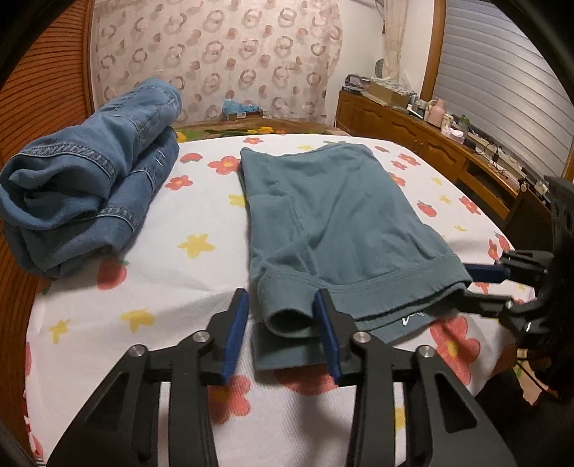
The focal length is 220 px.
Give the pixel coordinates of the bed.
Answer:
(201, 223)

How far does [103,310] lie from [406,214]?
0.946 feet

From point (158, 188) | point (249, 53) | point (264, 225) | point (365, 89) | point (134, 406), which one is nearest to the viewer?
point (134, 406)

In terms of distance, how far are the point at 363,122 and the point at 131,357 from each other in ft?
6.695

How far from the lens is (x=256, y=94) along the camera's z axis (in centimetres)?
160.6

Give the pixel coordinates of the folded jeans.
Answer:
(90,172)

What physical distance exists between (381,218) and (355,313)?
113mm

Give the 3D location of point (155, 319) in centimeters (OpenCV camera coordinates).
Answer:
(-8.3, 5.0, 12.5)

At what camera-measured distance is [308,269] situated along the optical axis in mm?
156

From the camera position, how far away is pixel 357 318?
0.128 metres

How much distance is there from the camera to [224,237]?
18.4cm

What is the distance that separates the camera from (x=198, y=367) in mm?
62

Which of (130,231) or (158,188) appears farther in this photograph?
(158,188)

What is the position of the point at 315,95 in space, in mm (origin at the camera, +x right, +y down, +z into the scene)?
(314, -1356, 1708)

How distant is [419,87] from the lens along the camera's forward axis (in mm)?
1295

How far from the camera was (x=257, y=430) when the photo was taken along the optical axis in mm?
88

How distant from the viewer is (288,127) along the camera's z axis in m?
1.216

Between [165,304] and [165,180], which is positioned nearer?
[165,304]

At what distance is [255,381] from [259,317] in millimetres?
41
